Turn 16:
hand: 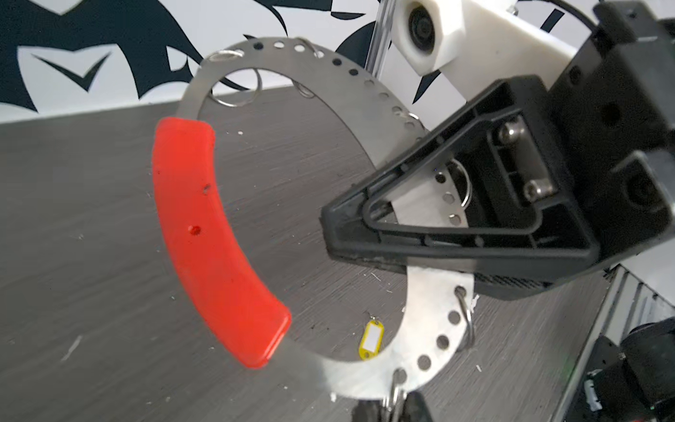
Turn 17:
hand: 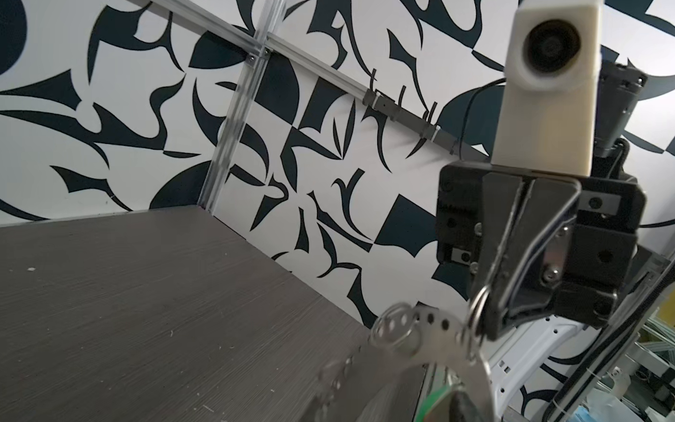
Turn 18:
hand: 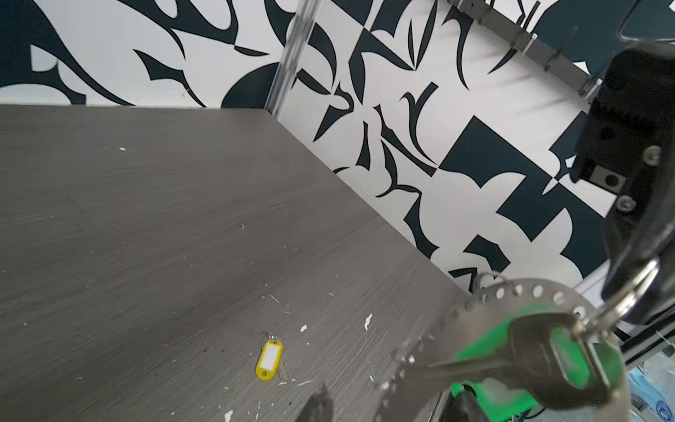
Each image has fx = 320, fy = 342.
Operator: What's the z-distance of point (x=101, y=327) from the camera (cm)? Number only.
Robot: 36.2
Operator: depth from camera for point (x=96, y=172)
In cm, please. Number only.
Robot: 51.5
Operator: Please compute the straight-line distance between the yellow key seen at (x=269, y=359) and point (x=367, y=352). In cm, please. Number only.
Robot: 14.4
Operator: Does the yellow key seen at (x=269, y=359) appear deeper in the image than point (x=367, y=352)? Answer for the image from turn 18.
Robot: no
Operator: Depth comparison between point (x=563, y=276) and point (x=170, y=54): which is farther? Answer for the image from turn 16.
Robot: point (x=170, y=54)
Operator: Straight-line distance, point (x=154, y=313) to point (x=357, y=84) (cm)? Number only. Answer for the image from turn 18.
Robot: 63.8
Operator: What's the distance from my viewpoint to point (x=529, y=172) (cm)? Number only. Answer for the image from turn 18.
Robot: 63.1
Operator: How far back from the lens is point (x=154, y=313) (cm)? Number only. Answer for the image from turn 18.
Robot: 39.3
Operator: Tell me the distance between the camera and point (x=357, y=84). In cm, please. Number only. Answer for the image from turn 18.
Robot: 81.9
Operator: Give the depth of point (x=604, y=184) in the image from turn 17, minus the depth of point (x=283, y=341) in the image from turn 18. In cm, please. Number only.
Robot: -28.6
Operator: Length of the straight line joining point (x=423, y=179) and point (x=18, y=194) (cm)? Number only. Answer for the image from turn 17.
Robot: 73.6
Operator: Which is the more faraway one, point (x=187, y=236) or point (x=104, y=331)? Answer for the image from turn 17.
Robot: point (x=187, y=236)
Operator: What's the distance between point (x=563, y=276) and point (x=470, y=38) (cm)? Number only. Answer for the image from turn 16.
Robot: 10.8
